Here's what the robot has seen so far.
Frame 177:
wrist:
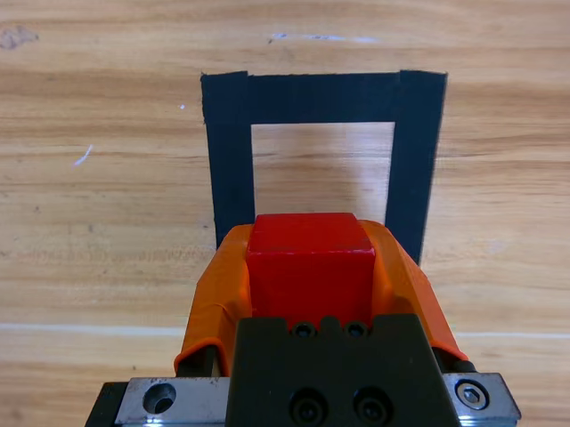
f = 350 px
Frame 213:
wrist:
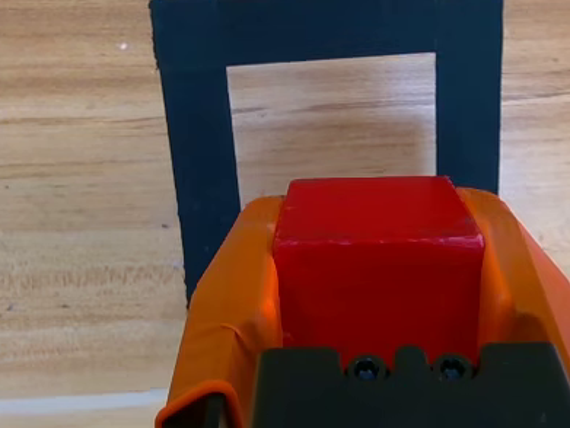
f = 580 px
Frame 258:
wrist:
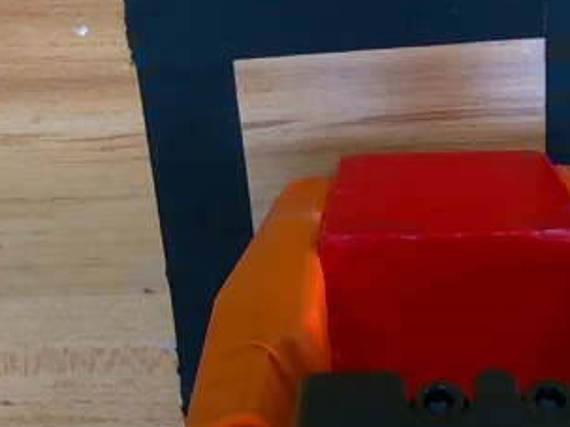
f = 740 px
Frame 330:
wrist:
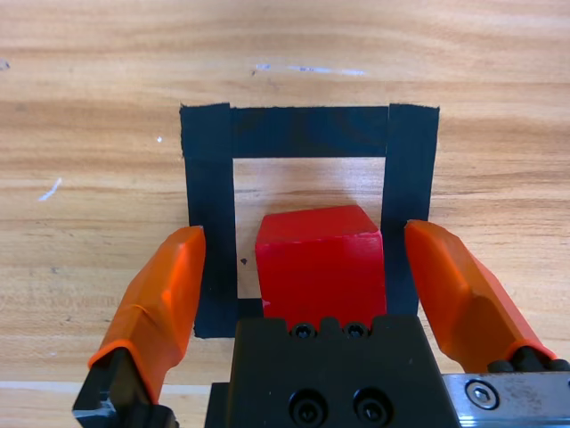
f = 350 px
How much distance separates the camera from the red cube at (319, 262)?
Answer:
around 4.5 inches
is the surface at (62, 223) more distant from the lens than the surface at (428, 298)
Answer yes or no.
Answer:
yes
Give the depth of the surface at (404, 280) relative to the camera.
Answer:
around 6.1 inches
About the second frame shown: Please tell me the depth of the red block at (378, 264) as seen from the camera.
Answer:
around 4.3 inches
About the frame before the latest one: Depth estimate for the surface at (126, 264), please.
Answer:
around 6.6 inches
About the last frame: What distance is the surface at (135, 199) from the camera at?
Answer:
around 5.9 inches
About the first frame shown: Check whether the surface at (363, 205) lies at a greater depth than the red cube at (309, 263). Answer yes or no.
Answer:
yes
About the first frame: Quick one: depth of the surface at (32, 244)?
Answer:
around 7.0 inches
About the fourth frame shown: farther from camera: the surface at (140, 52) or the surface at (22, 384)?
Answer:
the surface at (22, 384)
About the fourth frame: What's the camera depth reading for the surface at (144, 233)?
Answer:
around 6.0 inches
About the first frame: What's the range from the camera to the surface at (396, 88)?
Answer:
around 5.8 inches
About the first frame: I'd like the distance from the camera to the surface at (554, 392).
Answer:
around 7.9 inches
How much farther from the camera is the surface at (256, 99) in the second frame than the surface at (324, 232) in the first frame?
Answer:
2.0 inches
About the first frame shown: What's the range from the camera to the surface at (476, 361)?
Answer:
around 7.6 inches
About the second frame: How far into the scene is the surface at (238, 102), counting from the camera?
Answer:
around 6.8 inches
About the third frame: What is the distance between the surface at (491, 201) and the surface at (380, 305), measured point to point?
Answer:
around 1.0 inches
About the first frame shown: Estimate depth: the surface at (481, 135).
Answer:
around 6.0 inches
